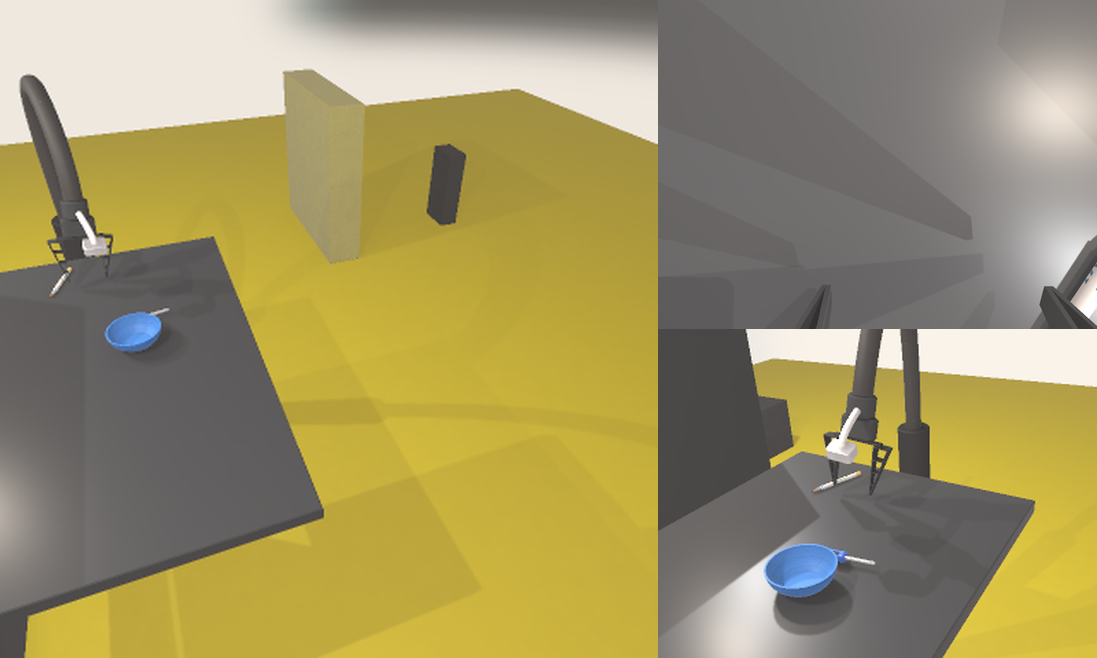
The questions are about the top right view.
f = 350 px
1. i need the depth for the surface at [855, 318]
0.159 m
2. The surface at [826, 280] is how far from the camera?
0.152 m
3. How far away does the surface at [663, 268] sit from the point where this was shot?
0.142 m
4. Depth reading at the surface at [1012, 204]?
0.153 m
